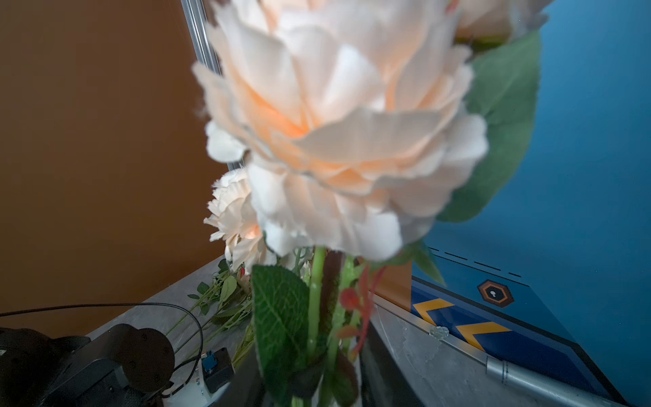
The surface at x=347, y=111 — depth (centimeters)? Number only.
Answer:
4.6
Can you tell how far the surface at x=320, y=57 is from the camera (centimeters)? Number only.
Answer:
4.4
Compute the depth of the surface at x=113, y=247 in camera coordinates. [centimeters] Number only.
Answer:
61.0
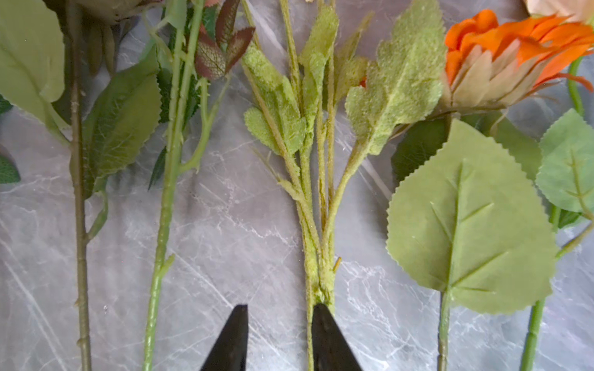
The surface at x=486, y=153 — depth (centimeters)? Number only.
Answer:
11.2
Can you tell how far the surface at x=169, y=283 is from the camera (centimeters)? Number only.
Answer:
15.6
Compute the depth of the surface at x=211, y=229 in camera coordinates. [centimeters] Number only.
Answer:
16.1
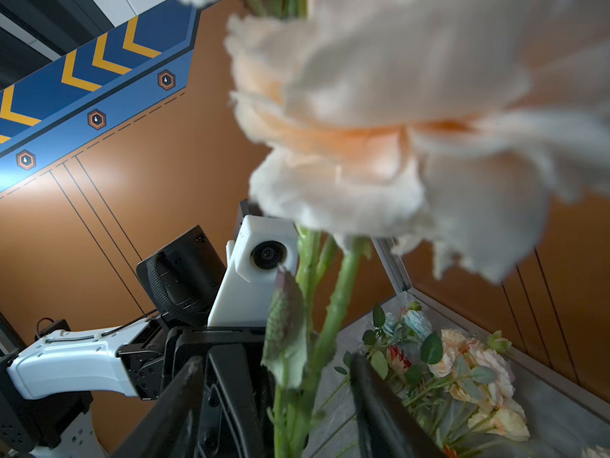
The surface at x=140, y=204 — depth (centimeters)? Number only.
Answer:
63.1
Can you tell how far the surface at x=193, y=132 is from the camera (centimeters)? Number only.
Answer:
63.7
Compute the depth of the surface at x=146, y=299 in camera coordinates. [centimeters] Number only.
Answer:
67.0
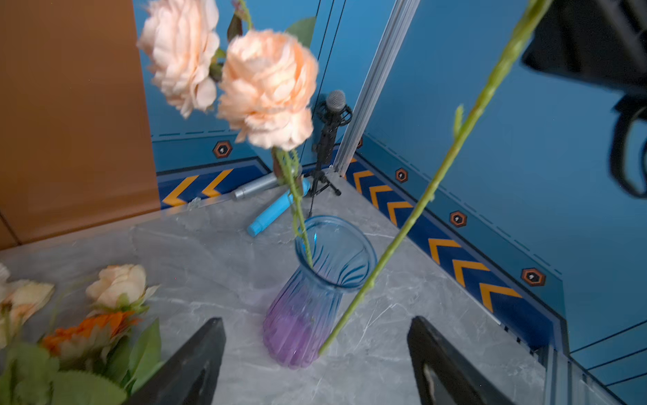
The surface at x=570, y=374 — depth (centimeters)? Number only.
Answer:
53.1
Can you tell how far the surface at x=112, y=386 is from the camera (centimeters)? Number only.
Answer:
24.9
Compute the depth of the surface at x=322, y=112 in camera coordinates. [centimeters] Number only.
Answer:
62.8
